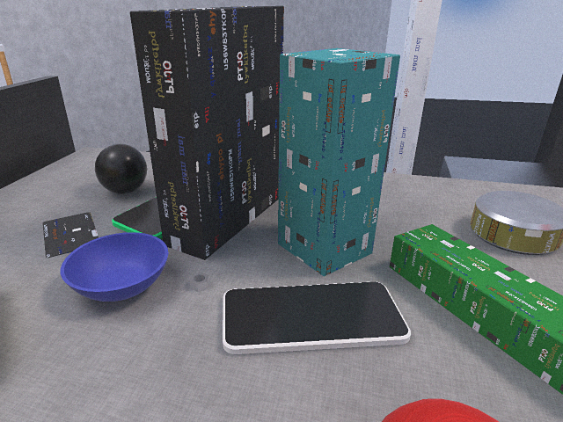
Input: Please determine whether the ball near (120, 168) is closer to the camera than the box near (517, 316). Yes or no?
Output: No.
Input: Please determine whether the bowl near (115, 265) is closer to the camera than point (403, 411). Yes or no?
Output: No.
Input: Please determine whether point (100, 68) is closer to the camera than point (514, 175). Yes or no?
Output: No.
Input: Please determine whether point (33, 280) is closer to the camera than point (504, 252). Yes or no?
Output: Yes.
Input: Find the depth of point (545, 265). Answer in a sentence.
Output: The z-distance from the camera to point (545, 265) is 40.5 centimeters.
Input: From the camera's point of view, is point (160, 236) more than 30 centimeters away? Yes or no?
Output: Yes.
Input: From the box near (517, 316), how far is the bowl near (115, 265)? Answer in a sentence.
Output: From the box near (517, 316) to the bowl near (115, 265) it is 33.4 centimeters.
